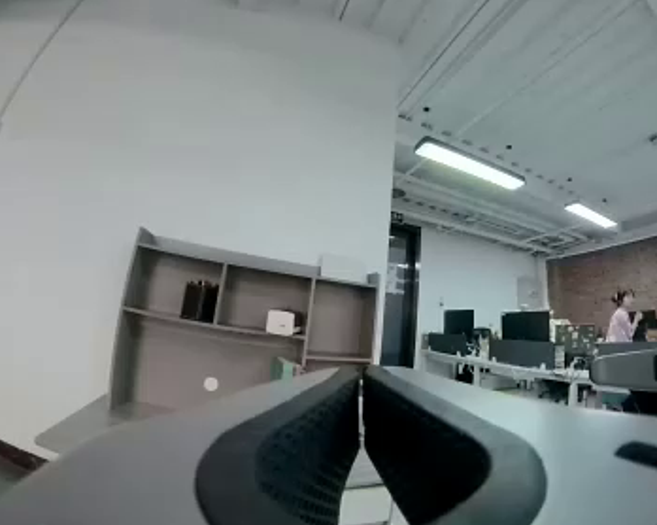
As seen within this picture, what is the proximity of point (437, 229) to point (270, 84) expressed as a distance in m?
3.67

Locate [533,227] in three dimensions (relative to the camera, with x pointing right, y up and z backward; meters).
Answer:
(3.213, 0.502, -3.792)

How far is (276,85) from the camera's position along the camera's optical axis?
1.24 m

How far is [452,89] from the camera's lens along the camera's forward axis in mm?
1912

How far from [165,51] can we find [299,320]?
1.41 metres

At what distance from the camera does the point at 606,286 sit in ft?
11.69

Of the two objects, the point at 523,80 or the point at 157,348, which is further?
the point at 523,80

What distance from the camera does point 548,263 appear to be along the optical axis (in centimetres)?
464.1

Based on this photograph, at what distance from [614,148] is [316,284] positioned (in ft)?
10.85

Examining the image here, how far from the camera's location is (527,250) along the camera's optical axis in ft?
14.86

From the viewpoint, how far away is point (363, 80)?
139.0cm

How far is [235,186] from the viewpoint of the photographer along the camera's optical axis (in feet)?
3.65

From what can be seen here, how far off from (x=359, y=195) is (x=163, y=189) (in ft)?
2.71

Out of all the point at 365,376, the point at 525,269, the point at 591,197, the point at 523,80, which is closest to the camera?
the point at 365,376

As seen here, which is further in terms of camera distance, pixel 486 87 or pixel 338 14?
pixel 486 87

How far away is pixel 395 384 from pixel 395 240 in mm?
4256

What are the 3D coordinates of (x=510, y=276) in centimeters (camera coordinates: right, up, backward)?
(323.3, -30.9, -449.6)

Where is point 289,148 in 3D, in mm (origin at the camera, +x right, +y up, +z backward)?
(-179, 503, -1202)

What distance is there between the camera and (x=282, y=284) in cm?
110.9

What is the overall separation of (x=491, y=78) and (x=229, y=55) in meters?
1.87

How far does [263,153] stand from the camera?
1.17m

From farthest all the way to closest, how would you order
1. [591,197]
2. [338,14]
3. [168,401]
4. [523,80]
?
[591,197] > [523,80] > [338,14] > [168,401]

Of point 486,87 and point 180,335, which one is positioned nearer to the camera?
point 180,335
